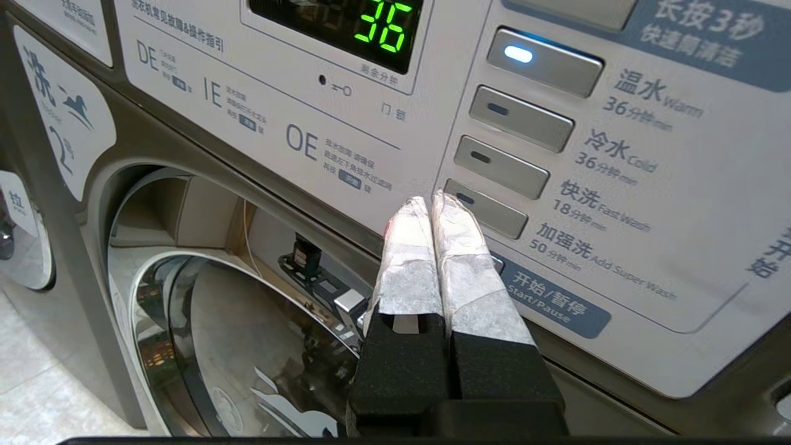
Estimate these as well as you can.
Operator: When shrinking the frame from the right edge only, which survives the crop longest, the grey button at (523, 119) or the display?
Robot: the display
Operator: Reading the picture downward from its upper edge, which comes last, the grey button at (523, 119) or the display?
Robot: the grey button
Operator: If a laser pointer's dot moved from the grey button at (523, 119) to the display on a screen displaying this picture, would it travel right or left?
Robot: left
